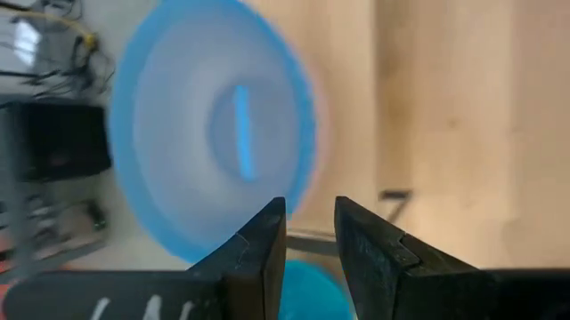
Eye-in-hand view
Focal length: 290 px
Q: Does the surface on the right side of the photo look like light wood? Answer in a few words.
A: Yes, it looks like light wood.
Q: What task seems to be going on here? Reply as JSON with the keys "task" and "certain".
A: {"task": "handling round blue-rimmed kitchenware, such as a bowl or lid", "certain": false}
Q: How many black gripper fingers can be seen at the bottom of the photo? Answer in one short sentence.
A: There are two black gripper fingers.
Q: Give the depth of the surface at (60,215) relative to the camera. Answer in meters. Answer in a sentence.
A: The camera is 2.183 meters from the surface at (60,215).
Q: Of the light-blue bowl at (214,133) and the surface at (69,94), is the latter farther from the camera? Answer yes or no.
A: Yes
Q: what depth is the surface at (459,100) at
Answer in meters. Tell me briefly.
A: Looks like 0.306 meters.
